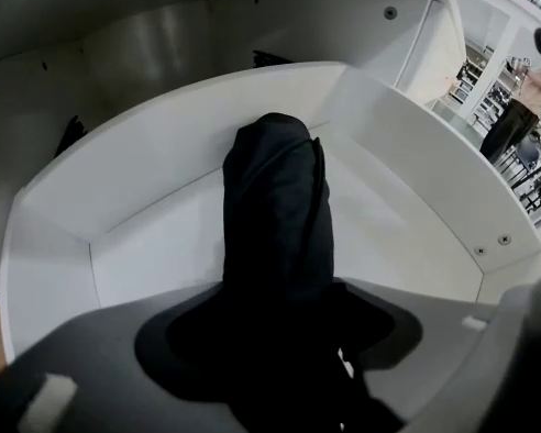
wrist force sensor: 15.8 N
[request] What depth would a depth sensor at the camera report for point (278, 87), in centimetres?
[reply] About 11.7cm
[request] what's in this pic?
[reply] A dark, folded fabric-like item is held by the gripper over an empty-looking white drawer or bin, with part of a room visible at the top right.
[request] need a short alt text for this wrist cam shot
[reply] Black fabric item over a white drawer
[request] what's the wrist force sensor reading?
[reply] The wrist force sensor reads 15.8 N.
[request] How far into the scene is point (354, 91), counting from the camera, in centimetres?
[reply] About 13.9cm
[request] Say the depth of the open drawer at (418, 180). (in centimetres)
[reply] About 13.3cm
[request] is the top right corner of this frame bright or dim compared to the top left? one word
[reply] Bright
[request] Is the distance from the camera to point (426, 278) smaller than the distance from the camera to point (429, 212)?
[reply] Yes
